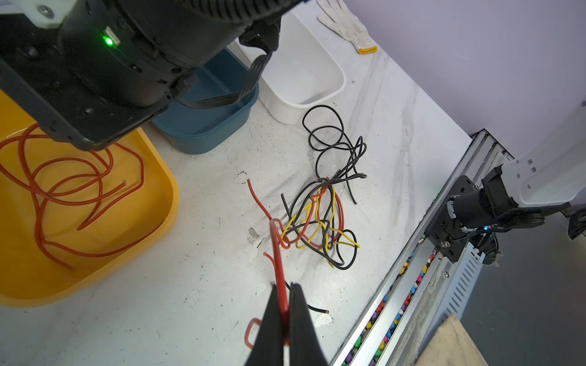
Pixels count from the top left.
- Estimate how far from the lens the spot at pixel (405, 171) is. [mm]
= 435
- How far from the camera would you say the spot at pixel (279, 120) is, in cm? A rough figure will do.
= 38
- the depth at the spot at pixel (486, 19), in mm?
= 474
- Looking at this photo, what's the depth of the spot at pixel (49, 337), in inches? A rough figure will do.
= 8
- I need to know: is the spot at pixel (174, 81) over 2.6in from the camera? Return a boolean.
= true
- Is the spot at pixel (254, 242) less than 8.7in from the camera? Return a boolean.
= false
